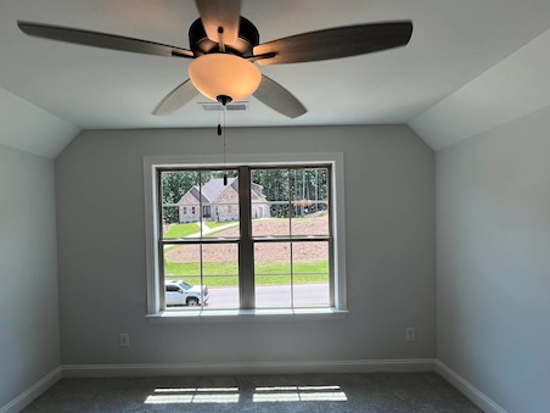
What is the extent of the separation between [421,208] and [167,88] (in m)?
2.50

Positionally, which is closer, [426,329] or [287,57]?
[287,57]

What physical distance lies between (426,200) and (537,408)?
1.82 meters

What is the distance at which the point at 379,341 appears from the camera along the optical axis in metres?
3.28

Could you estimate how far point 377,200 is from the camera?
337cm

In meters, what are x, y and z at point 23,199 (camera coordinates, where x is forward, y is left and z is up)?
(2.79, 2.10, 0.06)

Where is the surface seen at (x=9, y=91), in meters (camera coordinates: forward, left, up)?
(2.27, 1.77, 0.75)

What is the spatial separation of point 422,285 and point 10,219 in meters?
3.64

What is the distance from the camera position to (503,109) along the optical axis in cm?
241

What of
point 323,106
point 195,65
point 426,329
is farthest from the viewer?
point 426,329

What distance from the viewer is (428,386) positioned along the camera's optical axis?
296cm

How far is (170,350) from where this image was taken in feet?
10.4

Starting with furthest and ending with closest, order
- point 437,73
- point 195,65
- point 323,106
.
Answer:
point 323,106, point 437,73, point 195,65

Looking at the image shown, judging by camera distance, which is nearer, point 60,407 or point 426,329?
point 60,407

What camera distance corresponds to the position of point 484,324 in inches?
104

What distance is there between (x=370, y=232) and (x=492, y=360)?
137 cm

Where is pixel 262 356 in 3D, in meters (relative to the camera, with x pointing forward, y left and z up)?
(3.22, 0.13, -1.44)

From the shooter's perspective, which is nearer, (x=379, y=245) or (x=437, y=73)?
(x=437, y=73)

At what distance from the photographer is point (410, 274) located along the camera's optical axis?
3334mm

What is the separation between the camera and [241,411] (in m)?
2.55

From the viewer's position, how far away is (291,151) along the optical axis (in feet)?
11.0

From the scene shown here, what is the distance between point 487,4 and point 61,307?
12.5 feet

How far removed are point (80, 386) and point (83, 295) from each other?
0.82 meters
